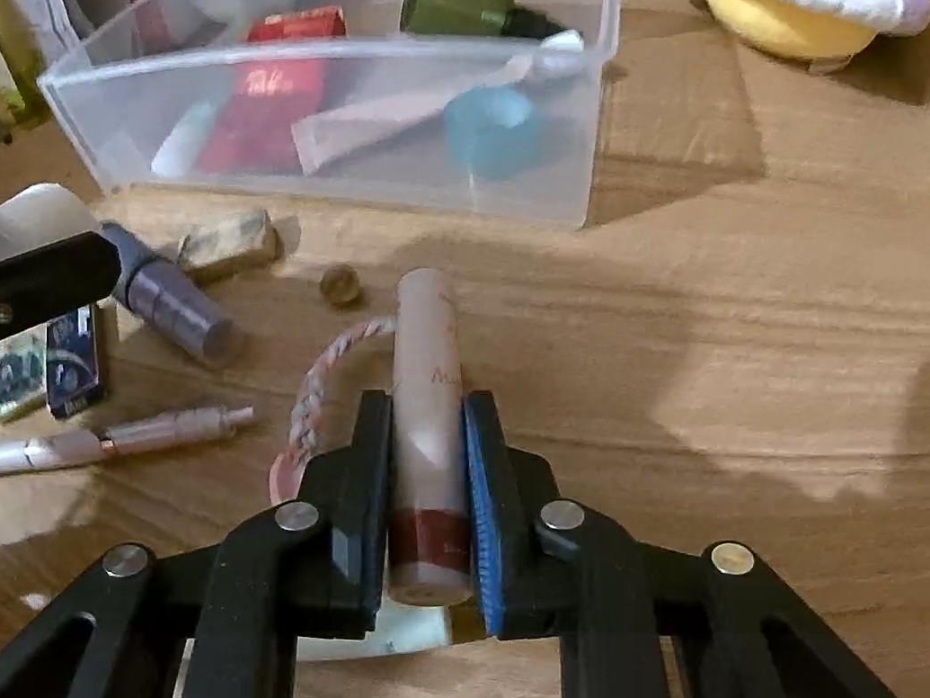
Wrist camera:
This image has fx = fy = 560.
Based on the image, is the white tube @ (427, 509) more than 0.03 m across?
a) No b) Yes
a
Okay, so there's the white tube @ (427, 509). Is the purple tube @ (152, 286) farther from the camera than that, or closer?
a) farther b) closer
a
Going by the photo, to move the purple tube @ (152, 286) to where the white tube @ (427, 509) is, would you go right or left?
a) right b) left
a
